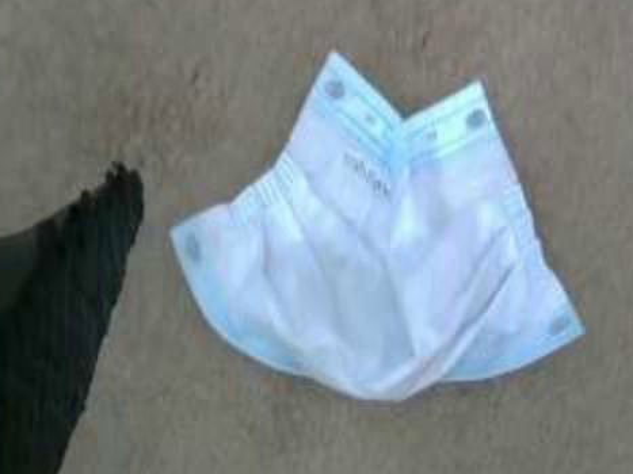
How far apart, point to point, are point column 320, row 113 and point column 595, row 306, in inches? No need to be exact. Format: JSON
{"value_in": 5}
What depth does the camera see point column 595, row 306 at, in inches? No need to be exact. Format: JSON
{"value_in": 10}
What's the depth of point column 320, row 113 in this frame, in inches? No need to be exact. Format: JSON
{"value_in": 11}
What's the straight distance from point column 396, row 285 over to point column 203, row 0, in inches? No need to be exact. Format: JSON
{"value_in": 5}
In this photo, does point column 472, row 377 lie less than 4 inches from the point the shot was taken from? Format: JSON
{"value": false}
